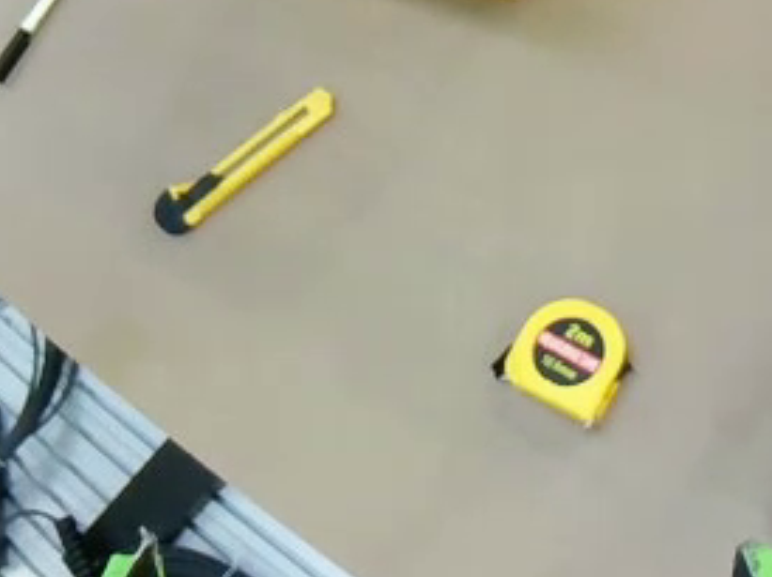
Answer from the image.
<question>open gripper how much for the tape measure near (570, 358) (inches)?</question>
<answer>2.4 inches</answer>
